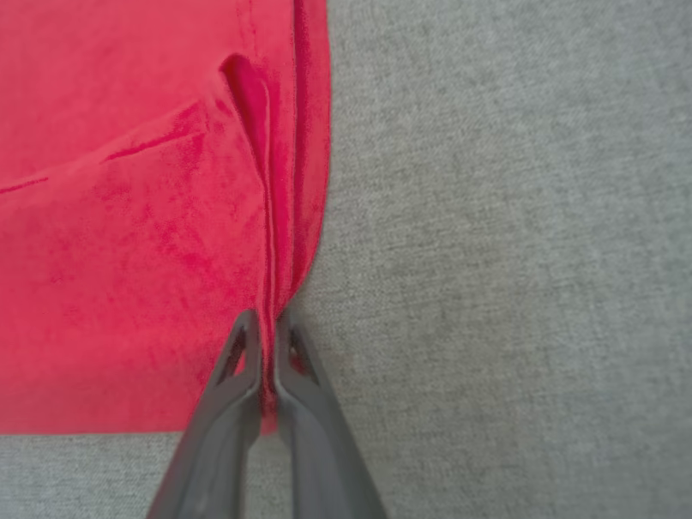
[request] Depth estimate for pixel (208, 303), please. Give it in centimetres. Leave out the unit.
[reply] 10.8
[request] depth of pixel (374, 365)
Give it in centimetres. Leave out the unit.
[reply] 10.0
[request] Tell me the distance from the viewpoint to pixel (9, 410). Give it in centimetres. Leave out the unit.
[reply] 11.2
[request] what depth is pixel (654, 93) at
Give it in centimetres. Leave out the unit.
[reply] 10.2
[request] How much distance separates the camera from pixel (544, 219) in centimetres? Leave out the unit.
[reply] 10.0
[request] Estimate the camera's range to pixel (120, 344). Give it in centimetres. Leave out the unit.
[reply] 10.9
